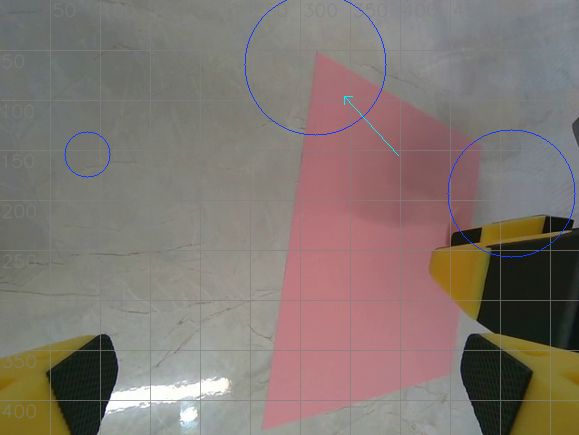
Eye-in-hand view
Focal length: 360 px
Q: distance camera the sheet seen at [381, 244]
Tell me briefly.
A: Looks like 229 millimetres.
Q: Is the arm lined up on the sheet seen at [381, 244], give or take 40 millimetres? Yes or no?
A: no
